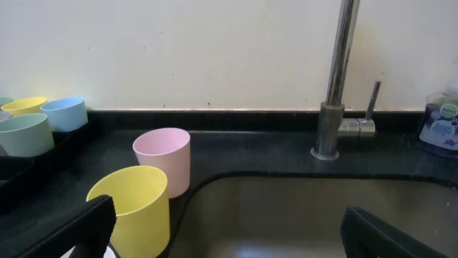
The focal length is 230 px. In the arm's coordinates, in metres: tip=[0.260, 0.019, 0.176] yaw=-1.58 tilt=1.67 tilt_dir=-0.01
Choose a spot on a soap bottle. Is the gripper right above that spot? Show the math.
Soap bottle: at (440, 123)
Going straight down, the gripper lands: below the image
Gap right in the image ≈ 0.292 m
Gap up in the image ≈ 0.259 m
Image right, in the arm's axes = (cos(yaw), sin(yaw)) = (cos(-1.58), sin(-1.58)) = (-0.009, -1.000)
Image up, in the arm's axes = (-sin(yaw), cos(yaw)) = (1.000, -0.009)
Move = gap right × image right + gap up × image up = 0.292 × (-0.009, -1.000) + 0.259 × (1.000, -0.009) = (0.256, -0.294) m
Target = tip + move = (0.260, 0.019) + (0.256, -0.294) = (0.516, -0.275) m
Length of the move = √(0.256² + (-0.294)²) = 0.390 m
Lined up (within 0.02 m)? 0.390 ≥ 0.02, so no
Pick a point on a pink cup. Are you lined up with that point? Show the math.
Pink cup: at (162, 159)
Going straight down, the gripper lands: below the image
Gap right in the image ≈ -0.092 m
Gap up in the image ≈ 0.141 m
Image right, in the arm's axes = (cos(yaw), sin(yaw)) = (cos(-1.58), sin(-1.58)) = (-0.009, -1.000)
Image up, in the arm's axes = (-sin(yaw), cos(yaw)) = (1.000, -0.009)
Move = gap right × image right + gap up × image up = -0.092 × (-0.009, -1.000) + 0.141 × (1.000, -0.009) = (0.142, 0.091) m
Target = tip + move = (0.260, 0.019) + (0.142, 0.091) = (0.402, 0.110) m
Length of the move = √(0.142² + 0.091²) = 0.169 m
Lined up (within 0.02 m)? 0.169 ≥ 0.02, so no
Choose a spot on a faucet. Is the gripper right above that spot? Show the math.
Faucet: at (335, 85)
Going straight down, the gripper lands: below the image
Gap right in the image ≈ 0.133 m
Gap up in the image ≈ 0.264 m
Image right, in the arm's axes = (cos(yaw), sin(yaw)) = (cos(-1.58), sin(-1.58)) = (-0.009, -1.000)
Image up, in the arm's axes = (-sin(yaw), cos(yaw)) = (1.000, -0.009)
Move = gap right × image right + gap up × image up = 0.133 × (-0.009, -1.000) + 0.264 × (1.000, -0.009) = (0.263, -0.135) m
Target = tip + move = (0.260, 0.019) + (0.263, -0.135) = (0.523, -0.116) m
Length of the move = √(0.263² + (-0.135)²) = 0.296 m
Lined up (within 0.02 m)? 0.296 ≥ 0.02, so no
